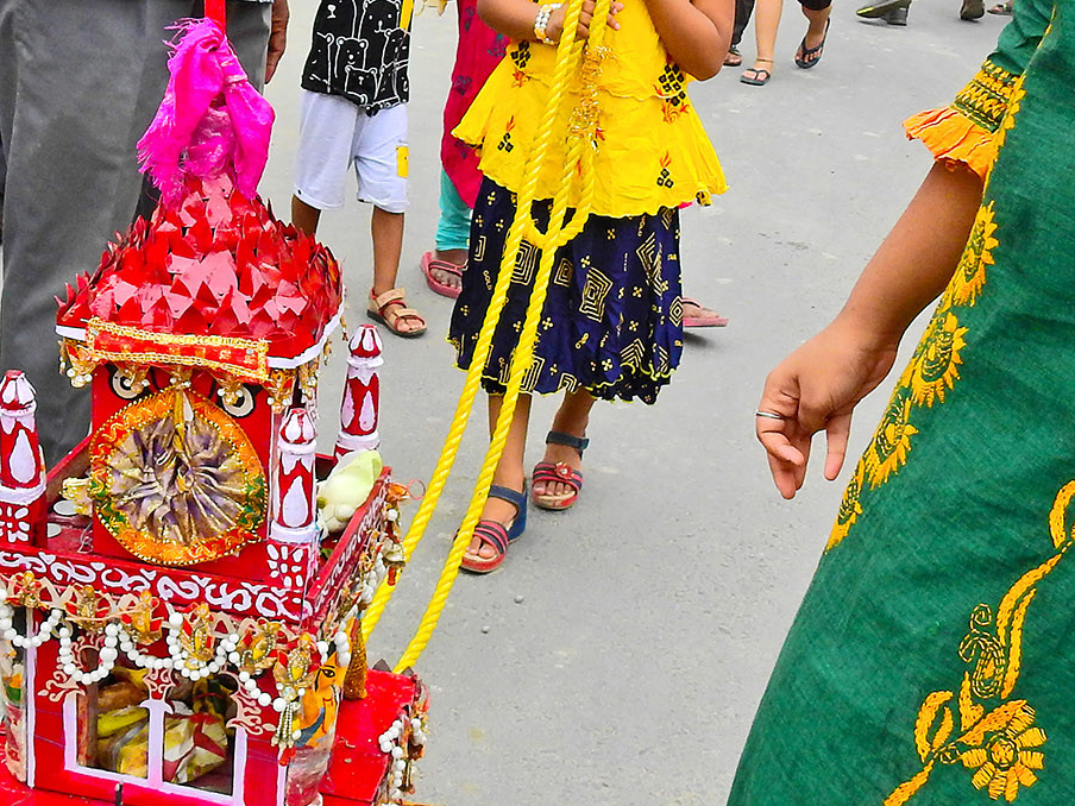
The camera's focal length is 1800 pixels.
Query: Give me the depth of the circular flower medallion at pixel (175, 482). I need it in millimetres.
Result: 1555 millimetres.
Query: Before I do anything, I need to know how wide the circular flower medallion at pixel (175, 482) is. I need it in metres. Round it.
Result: 0.16 metres.
